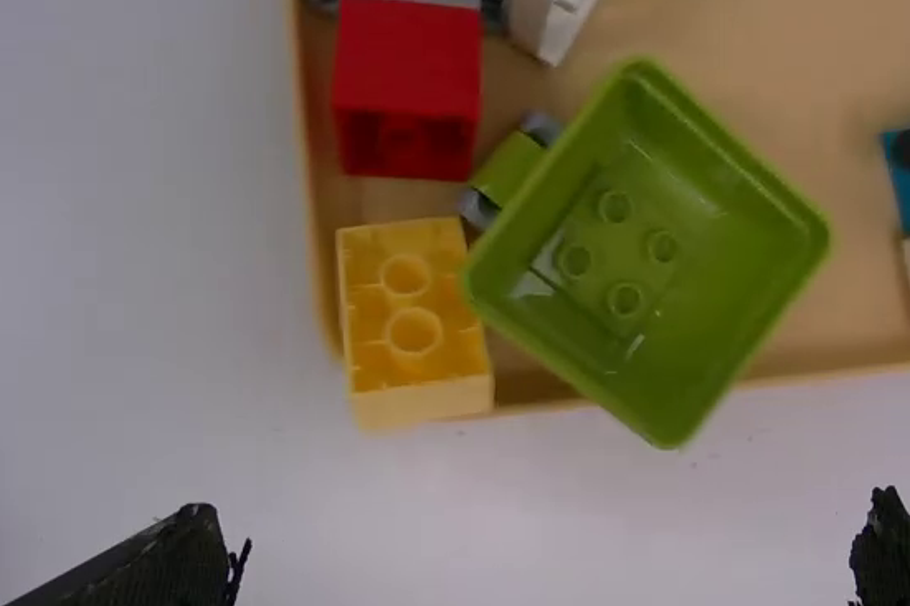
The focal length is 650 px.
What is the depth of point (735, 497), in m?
0.206
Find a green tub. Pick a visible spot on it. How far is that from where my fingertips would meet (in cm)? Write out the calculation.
Where the fingertips would meet: at (537, 544), depth ≈ 9.5 cm
Green tub: at (644, 255), depth ≈ 16.5 cm
Ahead = object depth - fingertip depth = 16.5 - 9.5 = 7.0 cm
Right of the fingertips ≈ 2.8 cm
Down from the fingertips ≈ -4.9 cm
Straight-line distance = √(ahead² + right² + down²) = √(7.0² + 2.8² + (-4.9)²) = 9.0 cm
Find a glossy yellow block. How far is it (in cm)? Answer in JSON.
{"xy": [417, 306], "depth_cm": 15.3}
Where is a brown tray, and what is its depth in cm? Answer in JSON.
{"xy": [851, 7], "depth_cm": 19.0}
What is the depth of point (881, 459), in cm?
21.4
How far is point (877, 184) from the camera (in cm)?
19.8
